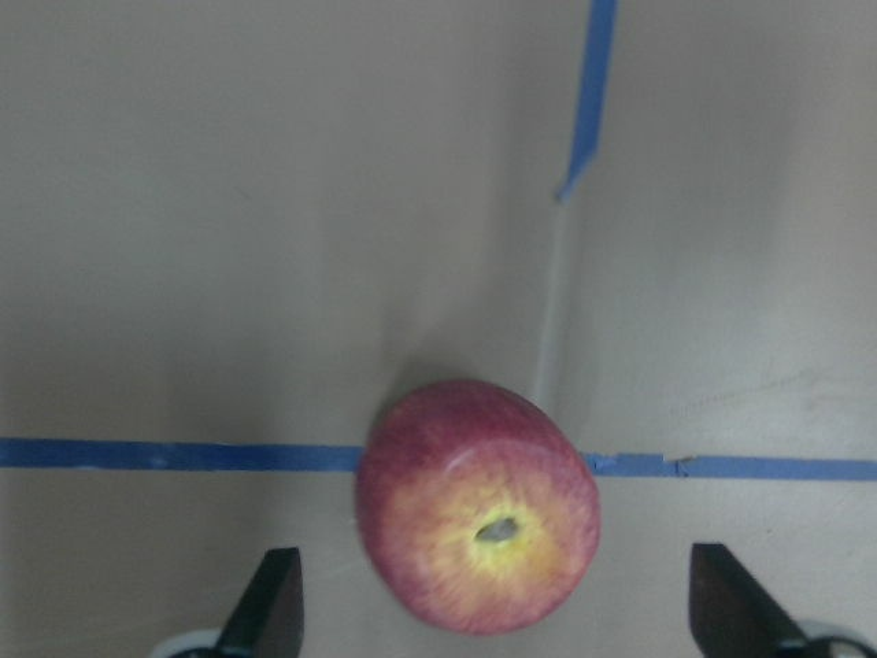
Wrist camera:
Prompt: Is the apple at (443, 503) rightward of where the gripper currently is?
Response: No

